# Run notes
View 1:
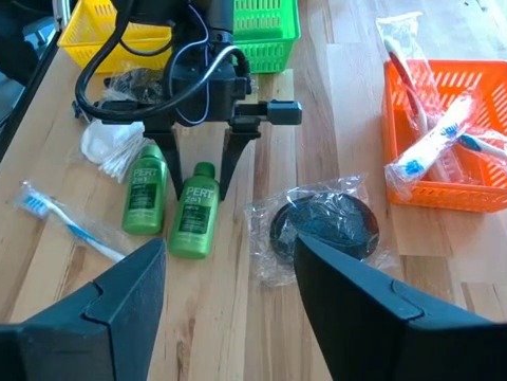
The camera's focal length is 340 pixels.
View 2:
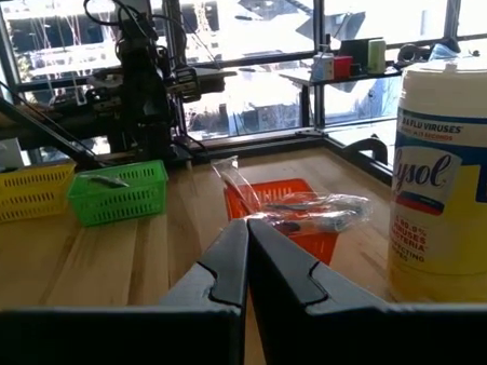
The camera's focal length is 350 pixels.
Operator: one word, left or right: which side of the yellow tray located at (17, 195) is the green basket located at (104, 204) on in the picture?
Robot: right
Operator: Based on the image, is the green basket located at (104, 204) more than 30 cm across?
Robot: no
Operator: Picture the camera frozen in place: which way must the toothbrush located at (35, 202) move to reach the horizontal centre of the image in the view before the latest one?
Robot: right
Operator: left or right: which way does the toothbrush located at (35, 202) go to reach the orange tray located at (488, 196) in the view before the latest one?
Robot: right
